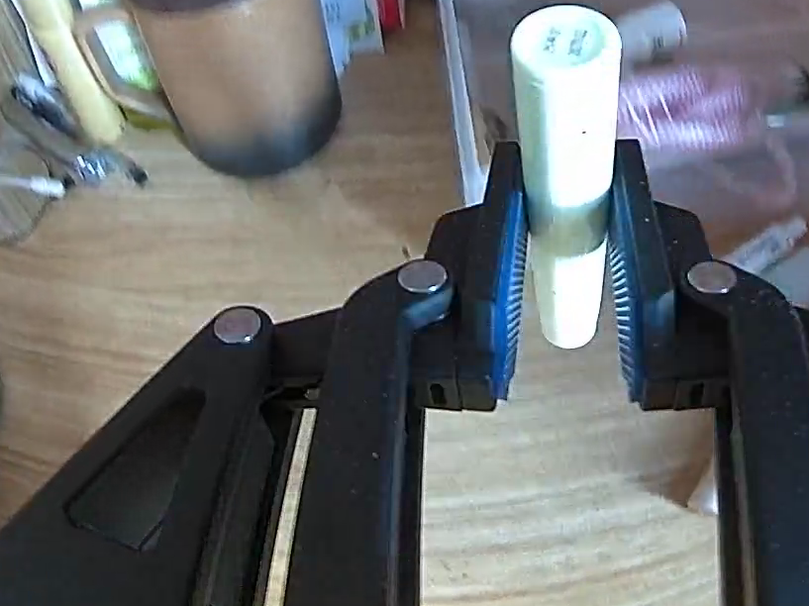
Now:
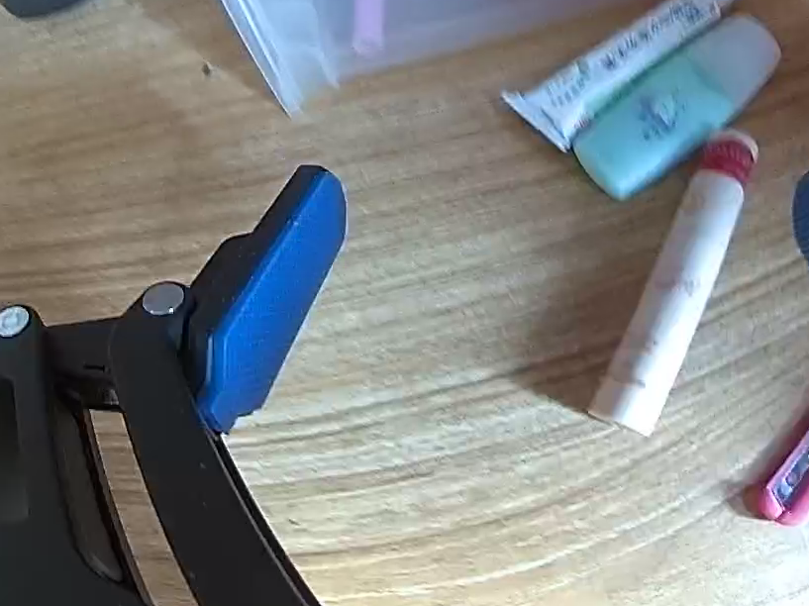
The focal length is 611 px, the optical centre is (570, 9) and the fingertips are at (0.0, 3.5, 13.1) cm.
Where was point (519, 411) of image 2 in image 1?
[639, 504]
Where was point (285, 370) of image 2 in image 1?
[472, 473]
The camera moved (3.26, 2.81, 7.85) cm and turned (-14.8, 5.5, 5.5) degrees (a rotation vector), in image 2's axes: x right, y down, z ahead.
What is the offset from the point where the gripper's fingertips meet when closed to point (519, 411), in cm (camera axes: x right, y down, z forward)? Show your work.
Same point in image 1: (639, 504)
Lens distortion: too large to triangulate
Depth ≈ 12.0 cm
Right of the camera ≈ -1.2 cm
Down from the camera ≈ 9.4 cm
Offset = (right, down, depth) − fingertips = (-1.2, 9.4, 12.0) − (0.0, 3.5, 13.1) = (-1.2, 5.9, -1.1) cm
Is that point where the fingertips would close? no
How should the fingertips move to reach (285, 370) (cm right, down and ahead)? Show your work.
Same point in image 1: (472, 473)
Lens distortion: too large to triangulate
Depth ≈ 12.0 cm
Right of the camera ≈ -7.1 cm
Down from the camera ≈ 9.0 cm
Offset = (right, down, depth) − fingertips = (-7.1, 9.0, 12.0) − (0.0, 3.5, 13.1) = (-7.1, 5.5, -1.1) cm
Is that point where the fingertips would close? no
